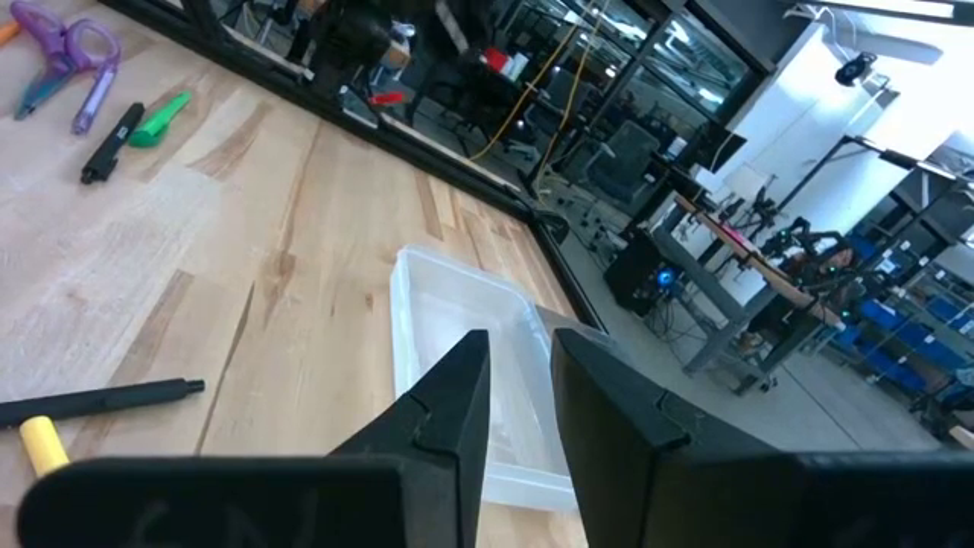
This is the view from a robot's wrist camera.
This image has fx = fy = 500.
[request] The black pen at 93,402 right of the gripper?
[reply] No
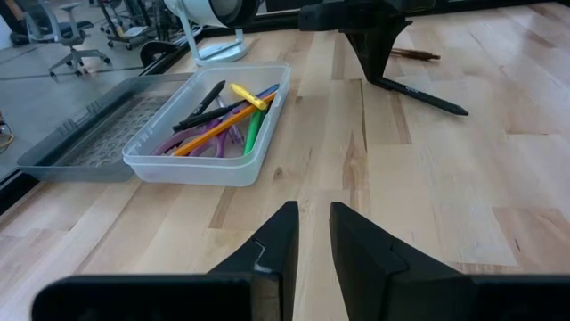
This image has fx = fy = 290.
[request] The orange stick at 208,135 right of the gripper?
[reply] No
